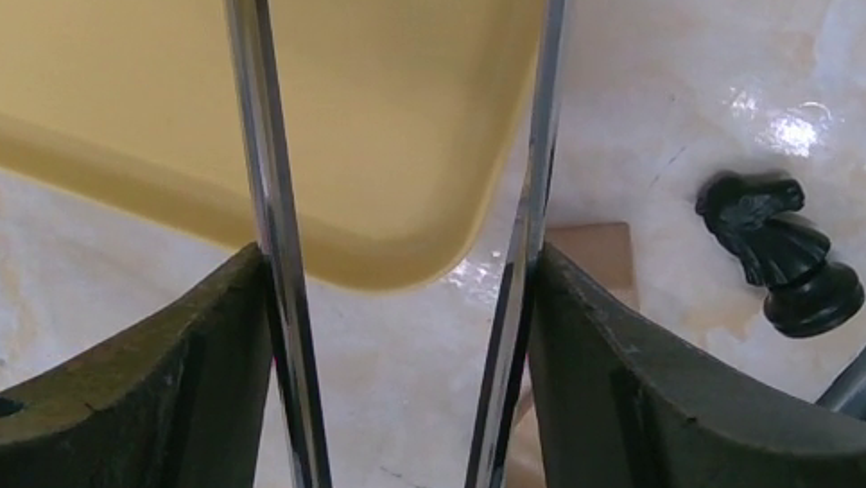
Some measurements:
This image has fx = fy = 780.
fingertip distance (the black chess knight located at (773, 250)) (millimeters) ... 101
